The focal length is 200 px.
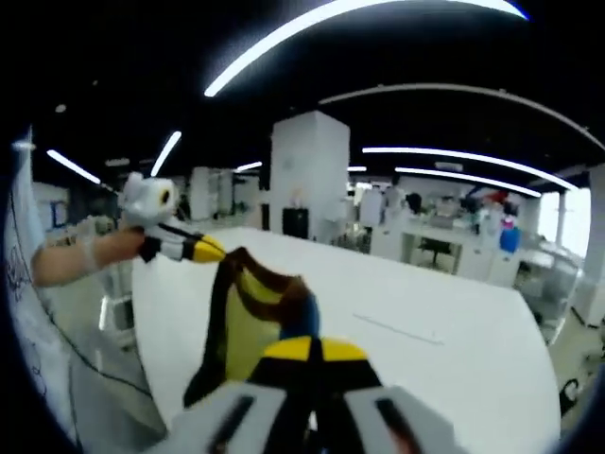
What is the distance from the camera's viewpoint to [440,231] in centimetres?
242.1

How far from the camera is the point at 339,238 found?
327.9cm

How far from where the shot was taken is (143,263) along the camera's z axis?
81.8 cm

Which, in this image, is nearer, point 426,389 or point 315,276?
point 426,389

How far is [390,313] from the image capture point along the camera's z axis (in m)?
0.573

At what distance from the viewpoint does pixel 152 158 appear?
3991 millimetres

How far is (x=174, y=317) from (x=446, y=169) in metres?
6.974

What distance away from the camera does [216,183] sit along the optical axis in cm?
554.5

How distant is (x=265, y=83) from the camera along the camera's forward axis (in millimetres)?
2095

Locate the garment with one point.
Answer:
[248, 316]

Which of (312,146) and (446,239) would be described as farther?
(312,146)

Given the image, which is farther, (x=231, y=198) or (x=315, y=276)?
(x=231, y=198)

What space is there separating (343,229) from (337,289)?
2.612 m

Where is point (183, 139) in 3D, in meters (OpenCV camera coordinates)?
(-3.168, -2.625, 3.624)

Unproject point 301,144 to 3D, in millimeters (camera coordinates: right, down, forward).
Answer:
(-172, -1608, 2853)

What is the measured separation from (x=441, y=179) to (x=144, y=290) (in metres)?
7.356

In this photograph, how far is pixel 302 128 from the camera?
2780 mm

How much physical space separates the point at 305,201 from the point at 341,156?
114.9 centimetres
